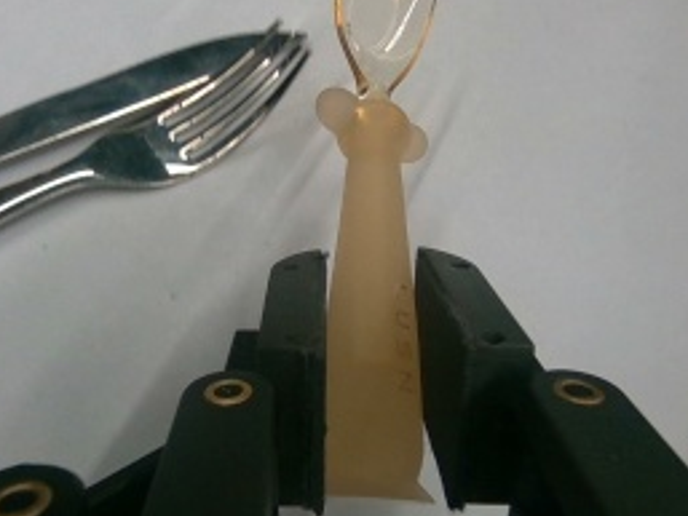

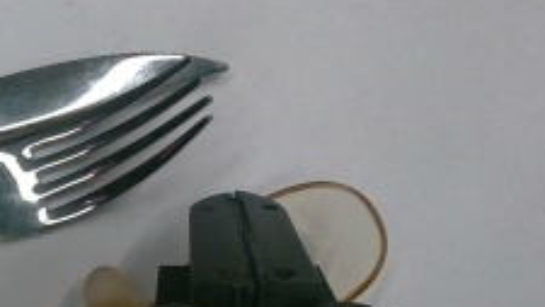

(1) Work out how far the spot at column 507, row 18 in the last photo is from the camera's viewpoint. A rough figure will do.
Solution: 0.16 m.
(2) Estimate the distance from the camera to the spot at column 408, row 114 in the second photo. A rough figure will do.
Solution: 0.14 m.
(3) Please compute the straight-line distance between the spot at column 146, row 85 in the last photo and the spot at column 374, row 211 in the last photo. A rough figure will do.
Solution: 0.06 m.
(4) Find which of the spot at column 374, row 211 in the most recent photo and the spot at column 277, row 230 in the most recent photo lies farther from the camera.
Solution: The spot at column 374, row 211 in the most recent photo.
